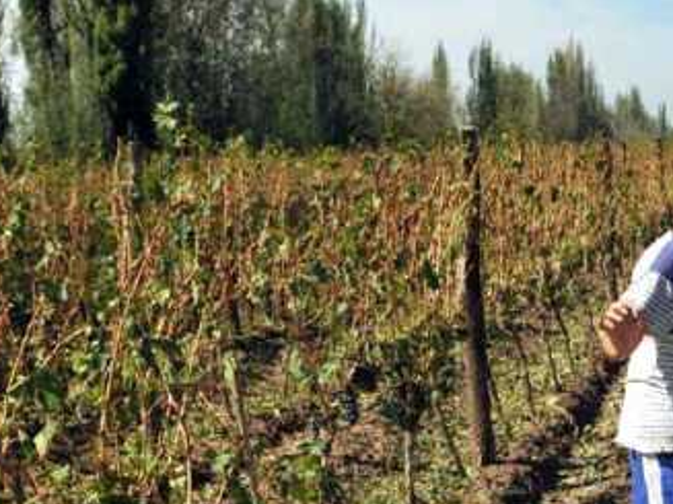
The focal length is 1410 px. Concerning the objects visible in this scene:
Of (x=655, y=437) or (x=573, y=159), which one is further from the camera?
(x=573, y=159)

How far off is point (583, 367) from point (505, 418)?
1.59 m

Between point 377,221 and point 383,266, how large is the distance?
0.64 meters

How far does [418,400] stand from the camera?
5.92 metres

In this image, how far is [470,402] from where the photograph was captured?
21.7ft

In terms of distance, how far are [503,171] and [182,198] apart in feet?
15.8

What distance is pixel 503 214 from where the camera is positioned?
9606mm

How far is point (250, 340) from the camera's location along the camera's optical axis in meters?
9.35

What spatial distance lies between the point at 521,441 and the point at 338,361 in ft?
3.22

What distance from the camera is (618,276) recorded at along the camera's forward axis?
12.4 meters

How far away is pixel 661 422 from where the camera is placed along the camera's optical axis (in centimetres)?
332

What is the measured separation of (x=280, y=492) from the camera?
5021mm

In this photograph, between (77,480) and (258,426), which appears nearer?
(77,480)

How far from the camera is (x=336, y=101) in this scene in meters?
39.2

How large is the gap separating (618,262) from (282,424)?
5.93 meters

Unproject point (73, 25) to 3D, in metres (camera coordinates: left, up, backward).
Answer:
(4.81, 4.21, -27.50)

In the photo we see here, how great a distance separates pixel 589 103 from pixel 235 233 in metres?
59.8

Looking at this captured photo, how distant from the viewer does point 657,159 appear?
1903 centimetres

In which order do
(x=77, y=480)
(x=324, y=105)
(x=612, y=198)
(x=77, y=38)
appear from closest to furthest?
(x=77, y=480) < (x=612, y=198) < (x=77, y=38) < (x=324, y=105)

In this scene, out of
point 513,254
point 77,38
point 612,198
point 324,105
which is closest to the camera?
point 513,254

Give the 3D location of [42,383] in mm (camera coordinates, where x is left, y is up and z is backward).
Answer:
(642, -294, -3269)

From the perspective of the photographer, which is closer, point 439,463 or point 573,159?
point 439,463

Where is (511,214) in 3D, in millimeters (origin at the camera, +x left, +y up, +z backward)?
(-1252, 267, -10062)
